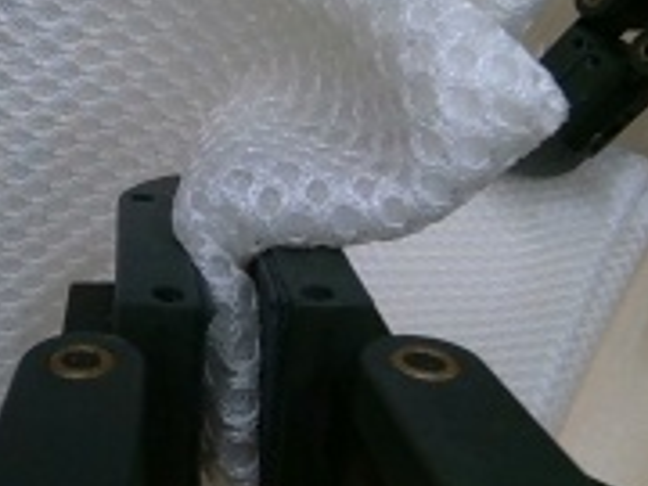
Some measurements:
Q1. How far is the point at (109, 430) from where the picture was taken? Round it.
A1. 6 cm

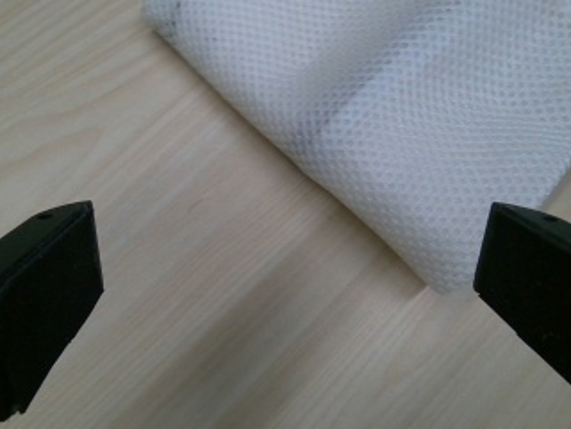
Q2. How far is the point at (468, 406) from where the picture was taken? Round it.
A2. 17 cm

